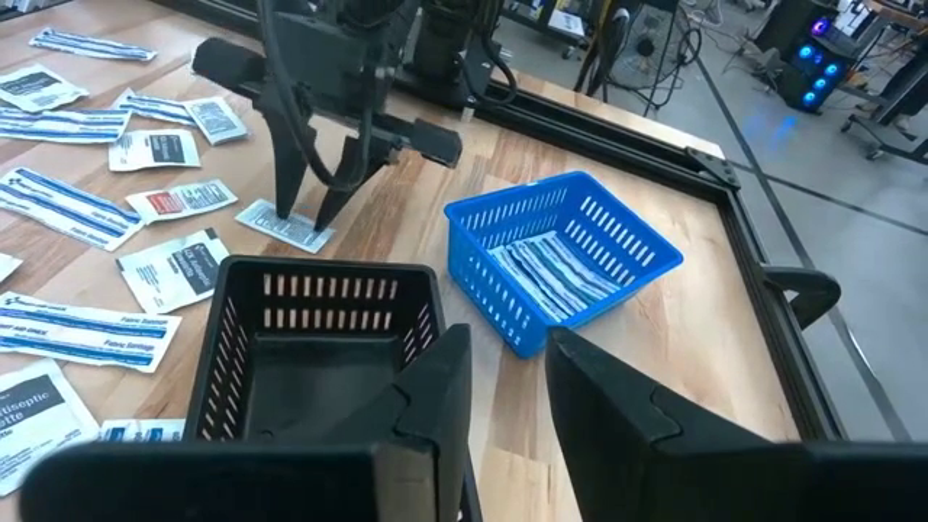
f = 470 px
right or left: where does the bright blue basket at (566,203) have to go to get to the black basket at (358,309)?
left
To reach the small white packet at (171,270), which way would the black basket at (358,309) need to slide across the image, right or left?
left
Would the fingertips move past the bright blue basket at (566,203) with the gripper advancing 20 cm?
No
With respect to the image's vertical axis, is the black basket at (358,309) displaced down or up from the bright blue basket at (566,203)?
down
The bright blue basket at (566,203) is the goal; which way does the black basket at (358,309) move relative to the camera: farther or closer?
farther
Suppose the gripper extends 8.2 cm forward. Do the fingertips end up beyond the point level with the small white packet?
No
